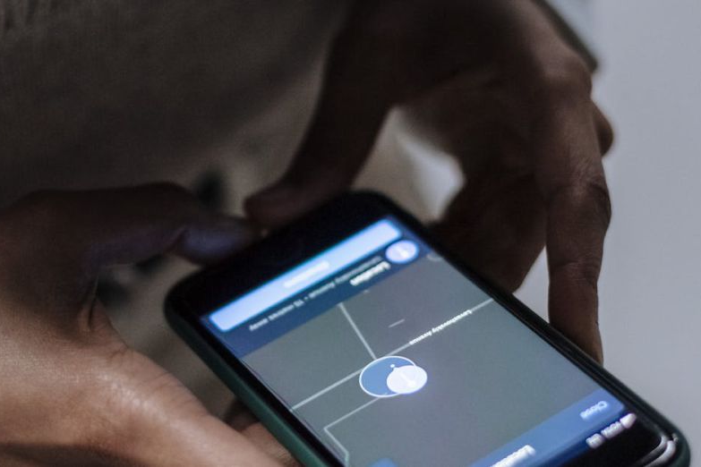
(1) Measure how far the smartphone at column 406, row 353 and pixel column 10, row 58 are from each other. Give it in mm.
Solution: 128
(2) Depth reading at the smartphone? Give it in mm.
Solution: 360
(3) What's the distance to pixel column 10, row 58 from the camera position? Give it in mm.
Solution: 381
